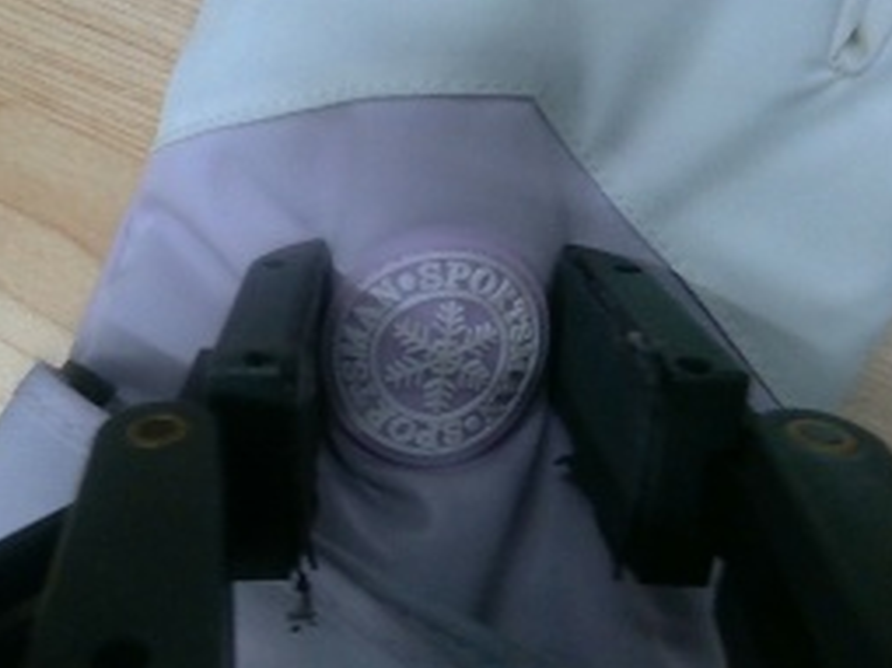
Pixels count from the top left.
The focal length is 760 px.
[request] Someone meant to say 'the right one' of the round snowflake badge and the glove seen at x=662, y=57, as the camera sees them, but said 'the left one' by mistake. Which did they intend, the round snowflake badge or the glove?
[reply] the glove
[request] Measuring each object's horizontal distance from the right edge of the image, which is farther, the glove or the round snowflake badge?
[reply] the round snowflake badge
